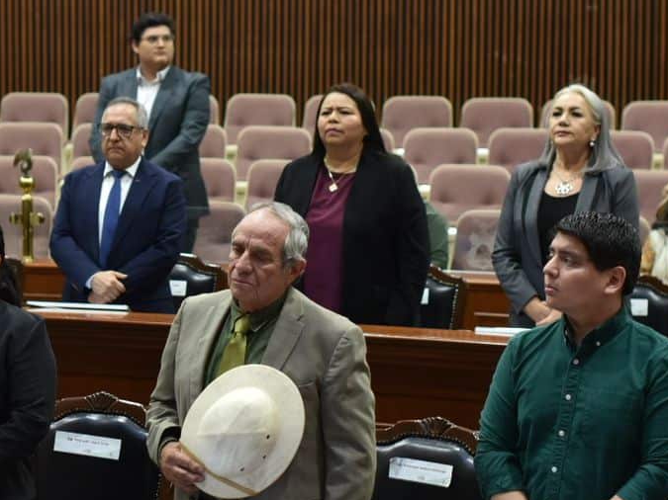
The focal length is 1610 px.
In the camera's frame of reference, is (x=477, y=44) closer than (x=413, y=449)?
No

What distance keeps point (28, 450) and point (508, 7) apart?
21.4 feet

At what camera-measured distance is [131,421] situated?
3.42 meters

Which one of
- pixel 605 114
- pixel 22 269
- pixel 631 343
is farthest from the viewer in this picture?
pixel 22 269

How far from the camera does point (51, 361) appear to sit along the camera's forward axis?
3197 millimetres

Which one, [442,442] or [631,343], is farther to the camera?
[442,442]

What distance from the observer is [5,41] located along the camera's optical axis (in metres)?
9.50

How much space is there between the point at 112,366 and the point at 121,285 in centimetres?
29

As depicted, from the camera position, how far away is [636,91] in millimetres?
9109

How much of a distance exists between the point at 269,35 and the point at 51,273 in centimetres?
352

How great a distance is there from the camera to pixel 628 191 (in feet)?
13.8

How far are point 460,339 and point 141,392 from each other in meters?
0.93

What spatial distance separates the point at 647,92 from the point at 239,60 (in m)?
2.34

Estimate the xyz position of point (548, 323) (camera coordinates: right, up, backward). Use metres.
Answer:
(0.39, -0.13, -2.95)

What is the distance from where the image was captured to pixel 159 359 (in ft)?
14.3

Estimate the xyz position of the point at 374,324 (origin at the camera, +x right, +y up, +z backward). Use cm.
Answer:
(11, -20, -441)

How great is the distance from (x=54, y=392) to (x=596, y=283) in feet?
3.62

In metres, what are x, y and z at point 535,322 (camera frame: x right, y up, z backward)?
(0.52, -0.19, -4.20)

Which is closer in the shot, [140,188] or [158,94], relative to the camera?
[140,188]

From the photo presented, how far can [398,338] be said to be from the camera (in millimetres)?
4146

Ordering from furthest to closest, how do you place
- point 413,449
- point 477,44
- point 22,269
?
point 477,44 > point 22,269 > point 413,449

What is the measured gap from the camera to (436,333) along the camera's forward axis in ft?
13.8

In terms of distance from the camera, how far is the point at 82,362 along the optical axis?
14.6 feet
